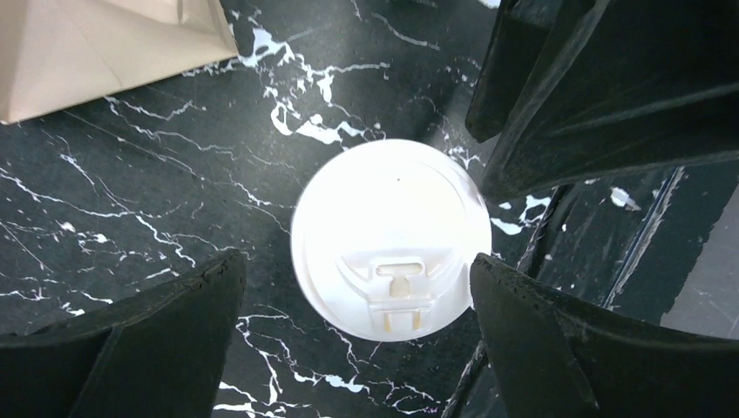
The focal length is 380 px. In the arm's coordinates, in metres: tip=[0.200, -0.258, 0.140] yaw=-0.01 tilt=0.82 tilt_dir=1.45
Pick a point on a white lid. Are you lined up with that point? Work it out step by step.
White lid: pixel (391, 219)
Spot straight below the gripper: (355, 255)
Error right in the image ~ 0.015 m
Error up in the image ~ 0.014 m
Image right, in the arm's axes = (cos(yaw), sin(yaw)) = (cos(-0.01), sin(-0.01)) = (1.000, -0.010)
Image up, in the arm's axes = (-sin(yaw), cos(yaw)) = (0.010, 1.000)
Move = error right * image right + error up * image up = 0.015 * (1.000, -0.010) + 0.014 * (0.010, 1.000) = (0.015, 0.014) m
Target = tip + move = (0.200, -0.258) + (0.015, 0.014) = (0.215, -0.244) m
Length of the move = sqrt(0.015**2 + 0.014**2) = 0.021 m
Lined up (within 0.02 m)? 0.021 >= 0.02, so no
